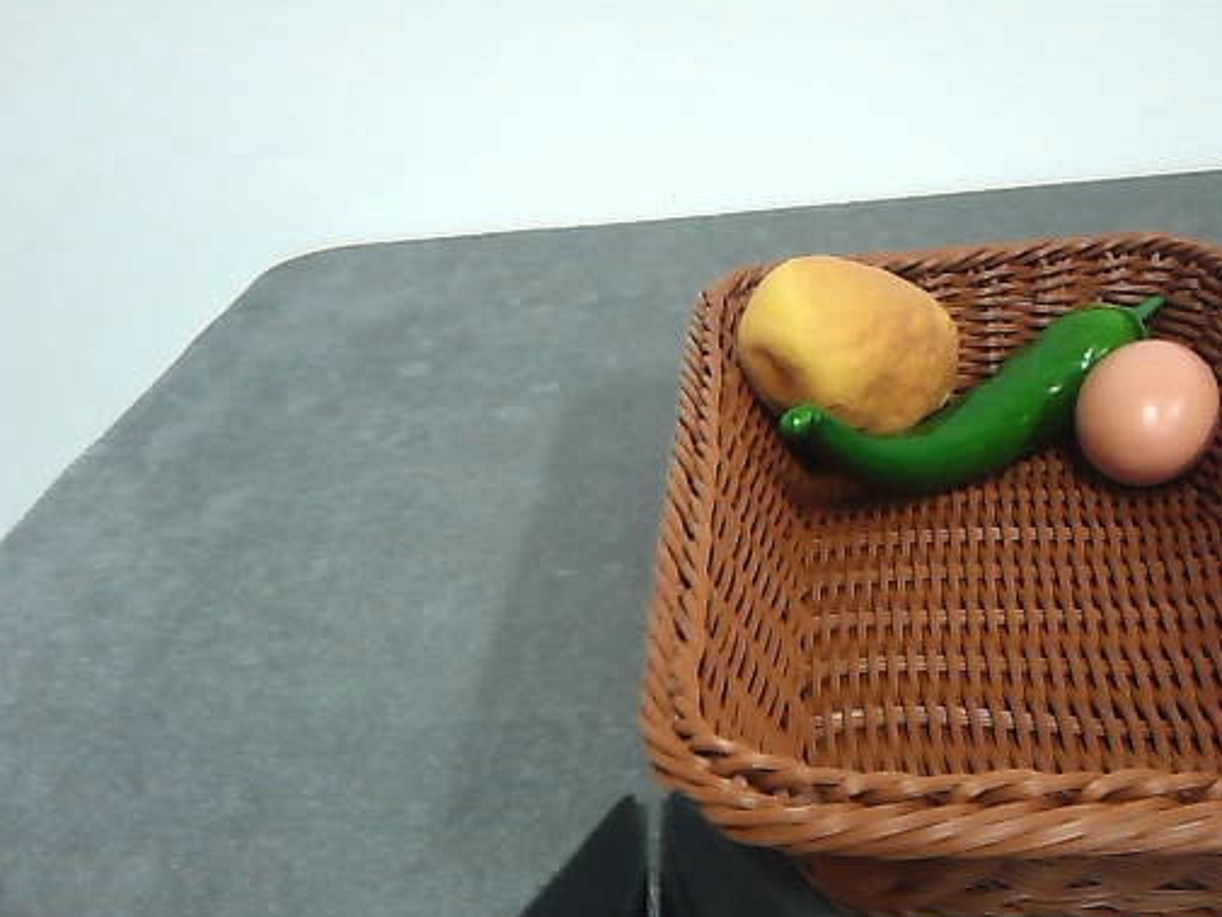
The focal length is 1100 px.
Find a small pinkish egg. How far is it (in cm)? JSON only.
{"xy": [1150, 398], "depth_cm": 34.6}
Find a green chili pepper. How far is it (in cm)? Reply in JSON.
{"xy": [1010, 414], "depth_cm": 37.0}
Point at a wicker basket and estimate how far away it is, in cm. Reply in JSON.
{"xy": [1041, 688], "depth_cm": 29.4}
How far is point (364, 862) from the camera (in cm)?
27.7
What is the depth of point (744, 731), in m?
0.247
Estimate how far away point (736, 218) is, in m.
0.703
